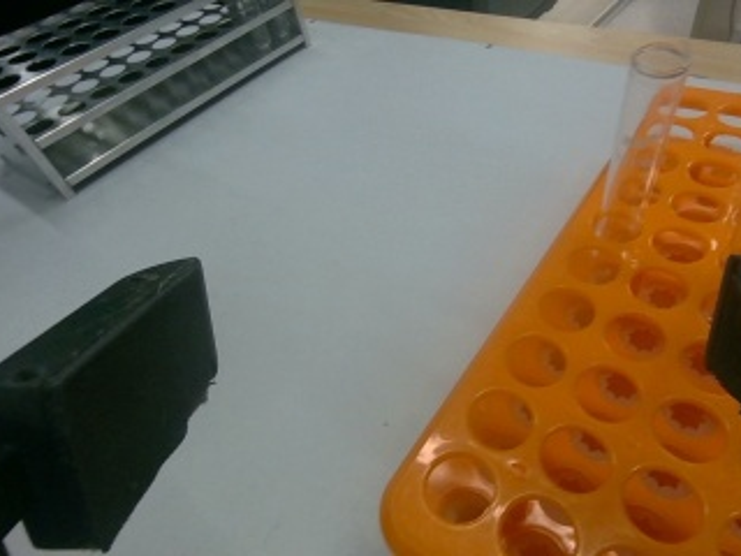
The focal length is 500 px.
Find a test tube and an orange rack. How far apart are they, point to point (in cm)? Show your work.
Test tube: pixel (661, 61), depth ≈ 13.5 cm
Orange rack: pixel (589, 455), depth ≈ 13.7 cm
Difference in the image plane ≈ 10.9 cm
Depth difference = 13.7 − 13.5 = 0.2 cm
Total distance = √(difference in the image plane² + depth difference²) = √(10.9² + 0.2²) = 10.9 cm
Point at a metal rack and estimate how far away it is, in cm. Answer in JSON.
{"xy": [77, 86], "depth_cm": 33.0}
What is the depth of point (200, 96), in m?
0.39
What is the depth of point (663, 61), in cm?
13.5
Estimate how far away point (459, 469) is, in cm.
13.9
